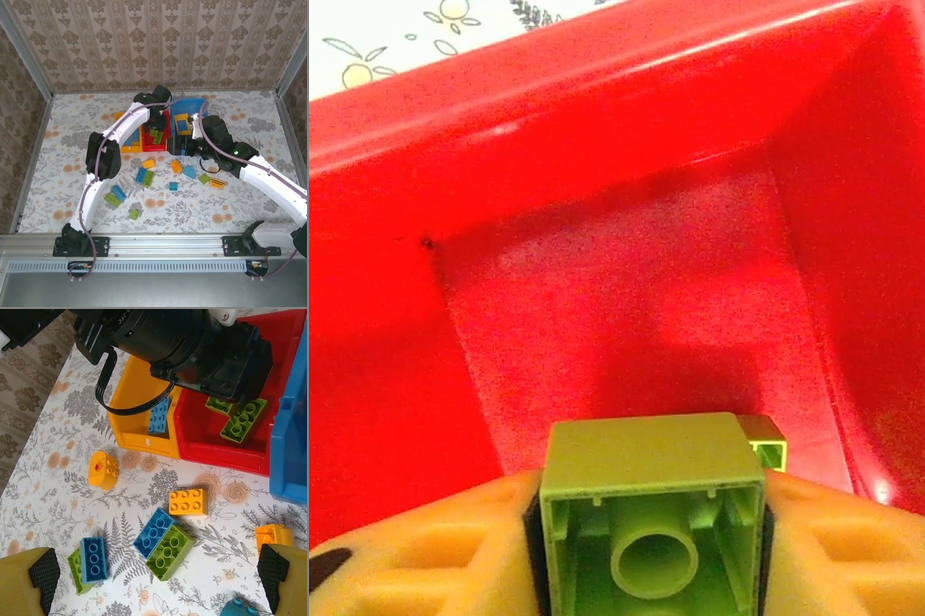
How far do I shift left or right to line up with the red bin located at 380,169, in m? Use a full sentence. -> The horizontal offset in the image from the tool tip to the red bin located at 380,169 is 0.039 metres to the left.
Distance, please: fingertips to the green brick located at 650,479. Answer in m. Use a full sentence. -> The distance from the fingertips to the green brick located at 650,479 is 0.022 metres.
